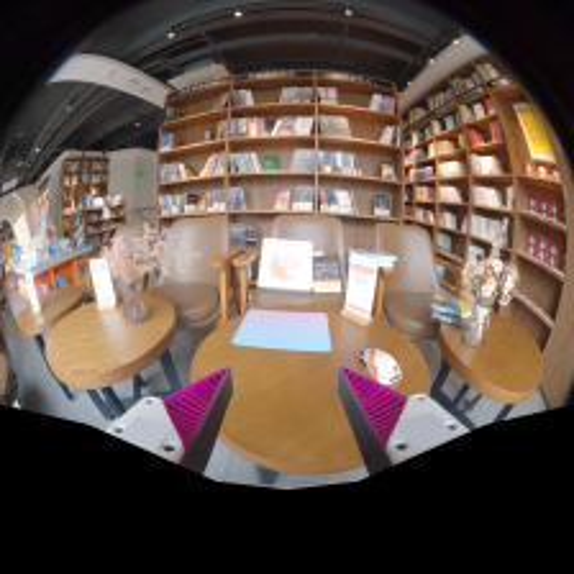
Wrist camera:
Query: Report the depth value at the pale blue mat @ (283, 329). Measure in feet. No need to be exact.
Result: 2
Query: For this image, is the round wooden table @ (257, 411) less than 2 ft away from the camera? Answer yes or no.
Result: Yes
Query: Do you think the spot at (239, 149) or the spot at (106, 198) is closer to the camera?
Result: spot at (239, 149)
